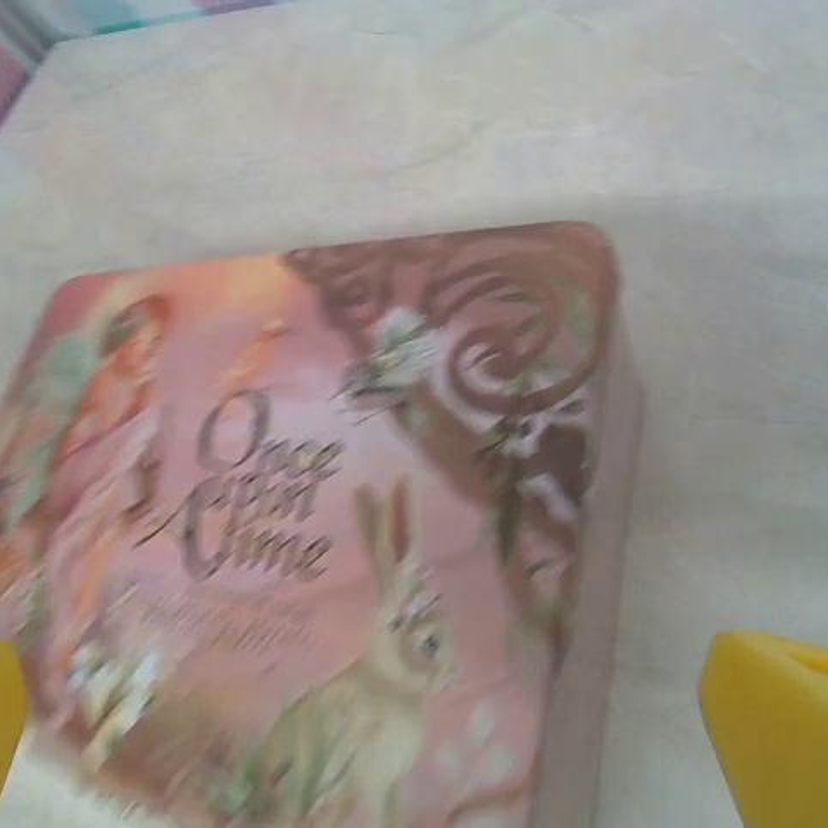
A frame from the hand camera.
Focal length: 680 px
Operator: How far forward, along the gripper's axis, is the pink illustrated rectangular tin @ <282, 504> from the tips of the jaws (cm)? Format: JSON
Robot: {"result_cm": 9.6}
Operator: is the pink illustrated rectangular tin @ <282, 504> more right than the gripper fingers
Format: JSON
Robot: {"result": false}
